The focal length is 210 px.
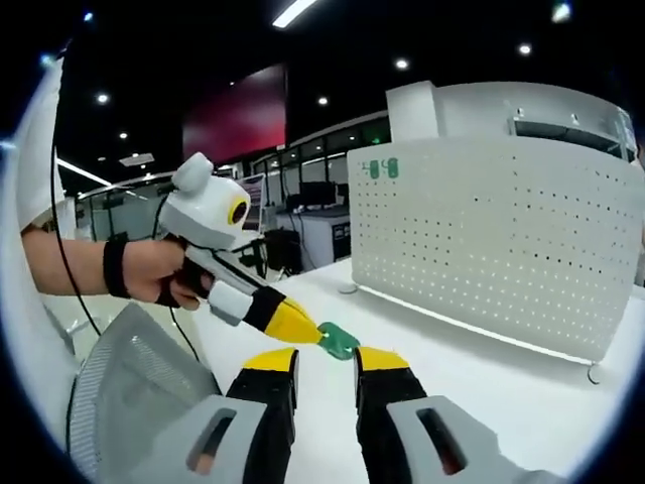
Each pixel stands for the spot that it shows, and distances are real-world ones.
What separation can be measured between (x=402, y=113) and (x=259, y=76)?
2.48m

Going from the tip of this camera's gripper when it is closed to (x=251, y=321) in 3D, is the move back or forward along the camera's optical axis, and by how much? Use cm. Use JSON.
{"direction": "forward", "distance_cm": 1.9}

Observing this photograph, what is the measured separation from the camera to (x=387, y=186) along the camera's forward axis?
0.45m

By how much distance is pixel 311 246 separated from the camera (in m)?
2.62

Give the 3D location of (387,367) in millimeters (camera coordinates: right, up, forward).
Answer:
(28, -53, 82)

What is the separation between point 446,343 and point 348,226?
2262mm

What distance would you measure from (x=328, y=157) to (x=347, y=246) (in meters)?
2.74

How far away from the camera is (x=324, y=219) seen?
2401 mm

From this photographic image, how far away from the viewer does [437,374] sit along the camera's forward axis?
0.847 feet

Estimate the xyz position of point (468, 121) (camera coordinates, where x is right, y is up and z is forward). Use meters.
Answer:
(1.807, 1.625, 1.890)

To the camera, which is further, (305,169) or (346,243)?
(305,169)

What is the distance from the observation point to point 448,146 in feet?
1.02

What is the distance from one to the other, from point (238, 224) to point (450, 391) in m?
0.35

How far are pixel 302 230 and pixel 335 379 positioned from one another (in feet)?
8.03

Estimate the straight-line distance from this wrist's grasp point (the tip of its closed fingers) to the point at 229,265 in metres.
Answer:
0.12

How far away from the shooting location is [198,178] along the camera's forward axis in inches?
5.74

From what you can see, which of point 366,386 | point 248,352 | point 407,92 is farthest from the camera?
point 407,92

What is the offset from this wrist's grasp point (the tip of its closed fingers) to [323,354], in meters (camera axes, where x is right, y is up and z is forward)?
(-0.016, -0.128, 0.213)

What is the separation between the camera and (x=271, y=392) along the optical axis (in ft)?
0.20

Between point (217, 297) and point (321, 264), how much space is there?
243.5cm

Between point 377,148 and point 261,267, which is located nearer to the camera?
point 377,148

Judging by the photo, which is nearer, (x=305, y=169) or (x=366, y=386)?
(x=366, y=386)

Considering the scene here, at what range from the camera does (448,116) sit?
6.775 feet

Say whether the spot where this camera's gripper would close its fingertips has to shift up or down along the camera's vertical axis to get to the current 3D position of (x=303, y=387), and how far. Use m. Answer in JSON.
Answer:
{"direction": "down", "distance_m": 0.150}

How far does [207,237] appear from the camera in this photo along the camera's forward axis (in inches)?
6.05

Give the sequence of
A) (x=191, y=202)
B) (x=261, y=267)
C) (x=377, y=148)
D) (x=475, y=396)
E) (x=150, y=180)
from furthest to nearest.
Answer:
(x=150, y=180), (x=261, y=267), (x=377, y=148), (x=475, y=396), (x=191, y=202)

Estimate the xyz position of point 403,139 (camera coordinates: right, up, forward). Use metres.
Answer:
(1.034, 1.459, 2.434)
